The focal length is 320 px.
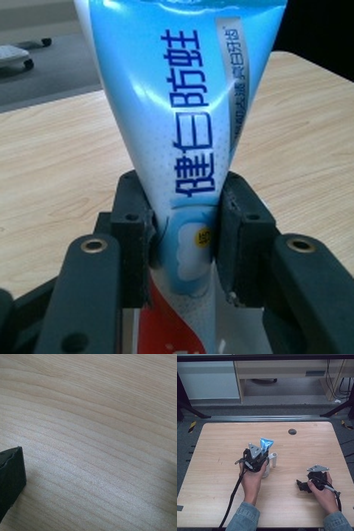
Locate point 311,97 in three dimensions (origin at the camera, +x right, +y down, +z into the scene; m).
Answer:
(0.173, -0.102, 0.432)

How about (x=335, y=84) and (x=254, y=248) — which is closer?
(x=254, y=248)

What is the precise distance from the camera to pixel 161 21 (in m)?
0.080

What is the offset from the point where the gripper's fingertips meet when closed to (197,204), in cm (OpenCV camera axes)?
(0.7, 0.0, -2.7)

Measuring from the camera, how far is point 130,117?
3.22 inches

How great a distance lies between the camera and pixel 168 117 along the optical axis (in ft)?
0.265

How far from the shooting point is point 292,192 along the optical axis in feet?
0.993

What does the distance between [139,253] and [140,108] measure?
0.036 m

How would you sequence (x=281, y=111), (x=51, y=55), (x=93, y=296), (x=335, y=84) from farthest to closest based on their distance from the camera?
(x=51, y=55) > (x=335, y=84) > (x=281, y=111) > (x=93, y=296)

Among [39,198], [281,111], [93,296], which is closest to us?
[93,296]

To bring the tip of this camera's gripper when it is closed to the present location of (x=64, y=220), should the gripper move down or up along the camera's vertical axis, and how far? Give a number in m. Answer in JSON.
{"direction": "down", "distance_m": 0.029}

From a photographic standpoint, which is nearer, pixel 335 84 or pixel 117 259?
pixel 117 259

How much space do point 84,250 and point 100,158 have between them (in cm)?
26.4

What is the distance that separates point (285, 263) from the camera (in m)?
0.067

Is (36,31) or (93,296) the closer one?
(93,296)

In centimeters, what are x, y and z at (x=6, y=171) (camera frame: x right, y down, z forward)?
(-16.7, -0.5, 29.9)

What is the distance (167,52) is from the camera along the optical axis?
8.0 centimetres

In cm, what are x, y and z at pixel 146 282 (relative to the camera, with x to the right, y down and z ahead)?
(-0.8, 2.7, 8.2)

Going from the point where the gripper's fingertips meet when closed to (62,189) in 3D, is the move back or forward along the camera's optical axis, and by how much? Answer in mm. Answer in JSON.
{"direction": "forward", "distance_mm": 174}

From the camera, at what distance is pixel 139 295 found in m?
0.081

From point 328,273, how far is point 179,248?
3.7 centimetres

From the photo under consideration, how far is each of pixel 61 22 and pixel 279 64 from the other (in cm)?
110.9

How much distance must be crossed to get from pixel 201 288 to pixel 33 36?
57.03 inches

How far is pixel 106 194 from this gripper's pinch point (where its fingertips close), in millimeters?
185

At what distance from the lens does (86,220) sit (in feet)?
0.864

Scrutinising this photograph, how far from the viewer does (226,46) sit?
0.275 feet

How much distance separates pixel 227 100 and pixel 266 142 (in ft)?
0.936
